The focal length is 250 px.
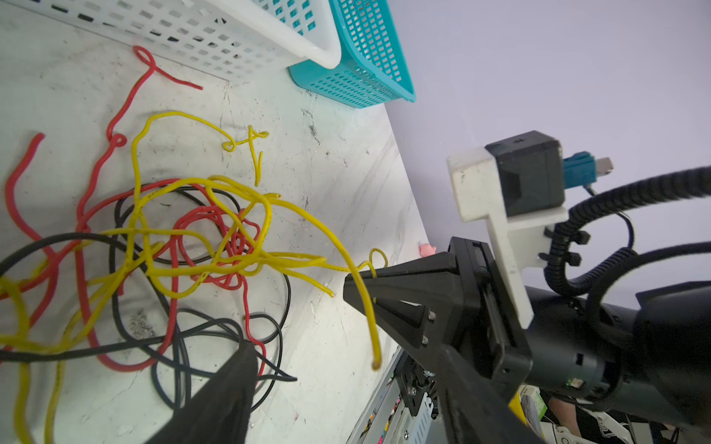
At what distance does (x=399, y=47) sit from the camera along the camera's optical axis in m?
0.466

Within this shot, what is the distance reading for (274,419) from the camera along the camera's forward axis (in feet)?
0.664

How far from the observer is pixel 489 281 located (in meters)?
0.159

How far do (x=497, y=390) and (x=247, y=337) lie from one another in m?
0.172

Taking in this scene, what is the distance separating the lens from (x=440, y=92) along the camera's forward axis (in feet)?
2.090

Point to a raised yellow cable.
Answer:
(361,292)

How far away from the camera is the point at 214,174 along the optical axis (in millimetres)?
216

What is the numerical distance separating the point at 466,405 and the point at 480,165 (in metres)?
0.091

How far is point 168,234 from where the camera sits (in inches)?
6.20

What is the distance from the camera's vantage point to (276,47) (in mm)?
198

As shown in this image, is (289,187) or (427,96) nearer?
(289,187)

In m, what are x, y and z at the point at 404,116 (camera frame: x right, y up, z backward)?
(0.153, 0.265, -0.694)

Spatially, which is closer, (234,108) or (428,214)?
(234,108)

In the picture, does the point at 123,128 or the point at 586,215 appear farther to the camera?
the point at 123,128

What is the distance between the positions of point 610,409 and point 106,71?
1.214ft

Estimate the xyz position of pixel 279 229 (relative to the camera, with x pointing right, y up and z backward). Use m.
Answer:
(-0.072, -0.010, -0.257)

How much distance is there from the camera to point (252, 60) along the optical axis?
8.48 inches

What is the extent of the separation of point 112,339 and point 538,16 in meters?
0.795
